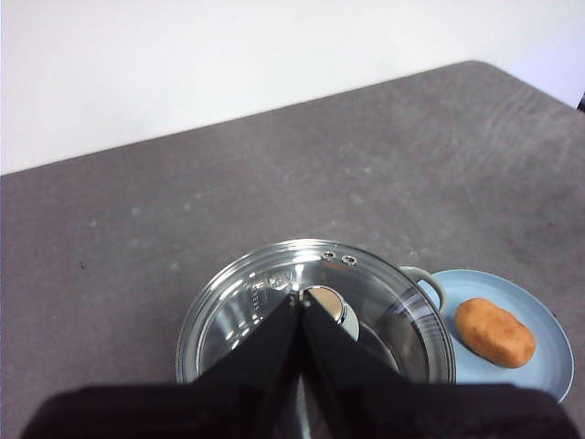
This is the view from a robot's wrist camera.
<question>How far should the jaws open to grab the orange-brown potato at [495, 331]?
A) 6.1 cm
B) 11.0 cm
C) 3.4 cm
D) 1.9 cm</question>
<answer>A)</answer>
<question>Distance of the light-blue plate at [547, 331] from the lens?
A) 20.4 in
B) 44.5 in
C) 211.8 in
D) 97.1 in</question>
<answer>A)</answer>
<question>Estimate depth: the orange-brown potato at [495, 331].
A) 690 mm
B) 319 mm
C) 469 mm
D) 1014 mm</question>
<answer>C)</answer>
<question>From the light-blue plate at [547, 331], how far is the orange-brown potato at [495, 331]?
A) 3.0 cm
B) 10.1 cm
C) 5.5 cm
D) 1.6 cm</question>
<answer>B)</answer>
